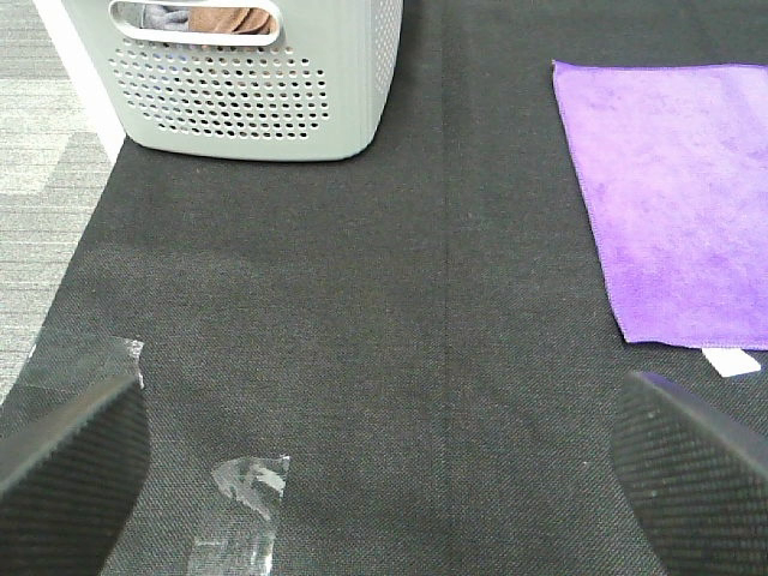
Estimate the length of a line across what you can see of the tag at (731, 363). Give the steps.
True span ≈ 2.9 cm
Opposite edges: (709, 363), (757, 363)
Span in pixels = 757 - 709 = 48 px
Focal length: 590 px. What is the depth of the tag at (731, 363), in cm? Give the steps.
Distance = focal length × true span / span in pixels = 590 × 2.9 / 48 = 35.6 cm
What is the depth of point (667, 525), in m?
0.10
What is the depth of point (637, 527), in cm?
31.1
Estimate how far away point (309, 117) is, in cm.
45.1
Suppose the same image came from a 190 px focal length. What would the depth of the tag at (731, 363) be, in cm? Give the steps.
Distance = focal length × true span / span in pixels = 190 × 2.9 / 48 = 11.5 cm
